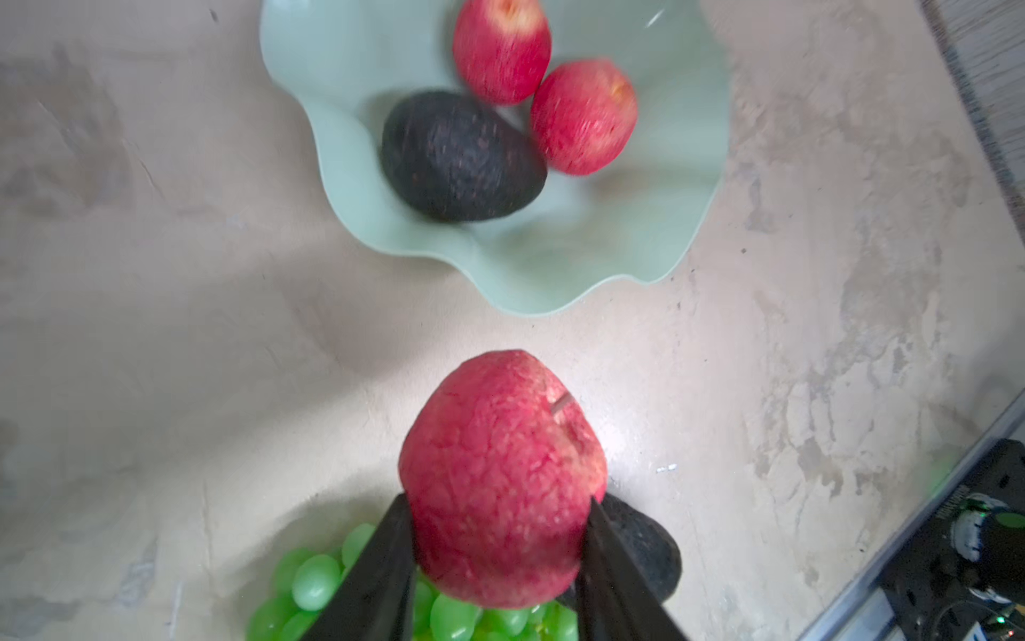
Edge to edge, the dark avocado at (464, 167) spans 7.2 centimetres.
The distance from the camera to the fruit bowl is 17.4 centimetres.
